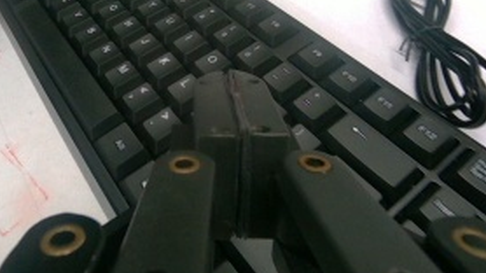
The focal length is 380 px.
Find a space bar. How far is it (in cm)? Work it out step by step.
Position in the image: (95, 112)
Edges: (53, 76), (79, 58)
Apparent span = √((79 - 53)² + (76 - 58)²) = 32 px
True span ≈ 1.6 cm
Distance from the camera = focal length · true span / apparent span = 380 · 1.6 / 32 = 19.0 cm
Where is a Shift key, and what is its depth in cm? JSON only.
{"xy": [371, 154], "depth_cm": 14.4}
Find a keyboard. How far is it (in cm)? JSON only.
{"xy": [128, 18], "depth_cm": 21.4}
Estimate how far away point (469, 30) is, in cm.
21.3
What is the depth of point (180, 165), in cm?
7.3
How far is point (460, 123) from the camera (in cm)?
16.3
